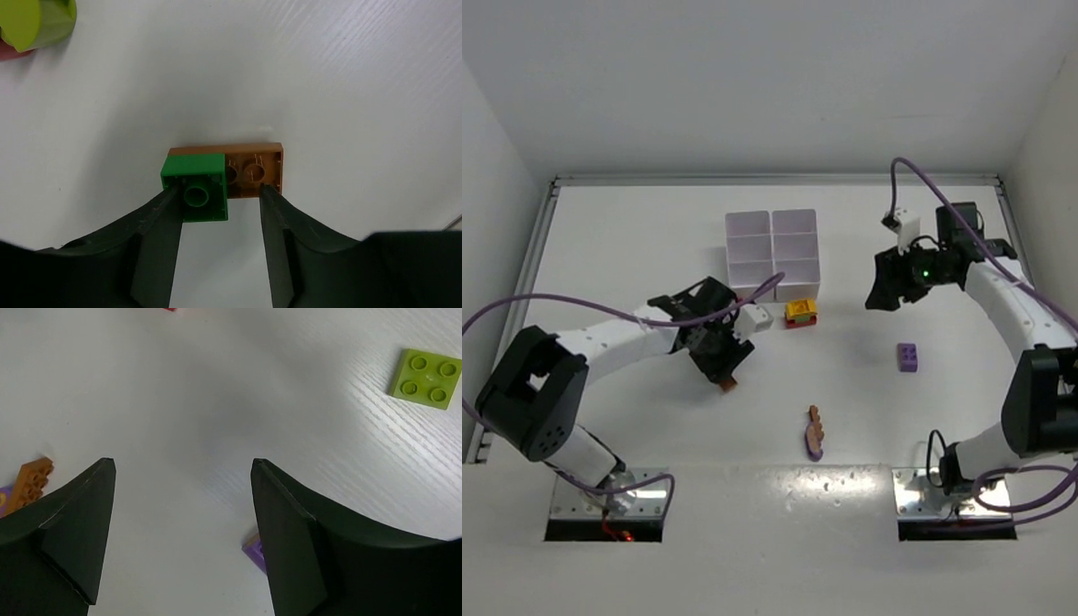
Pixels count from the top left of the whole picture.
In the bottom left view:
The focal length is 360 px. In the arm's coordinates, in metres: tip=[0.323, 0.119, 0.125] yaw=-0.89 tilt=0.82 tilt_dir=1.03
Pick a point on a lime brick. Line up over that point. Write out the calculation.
Lime brick: pixel (427, 374)
Spot straight below the gripper: (246, 426)
Offset right in the image ≈ 0.115 m
Offset up in the image ≈ 0.039 m
Image right, in the arm's axes = (cos(yaw), sin(yaw)) = (cos(-0.89), sin(-0.89)) = (0.629, -0.777)
Image up, in the arm's axes = (-sin(yaw), cos(yaw)) = (0.777, 0.629)
Move = offset right · image right + offset up · image up = 0.115 · (0.629, -0.777) + 0.039 · (0.777, 0.629) = (0.103, -0.065) m
New position = tip + move = (0.323, 0.119) + (0.103, -0.065) = (0.426, 0.054) m
Distance to move = √(0.103² + (-0.065)²) = 0.122 m
Already lined up (within 0.02 m)? 0.122 ≥ 0.02, so no
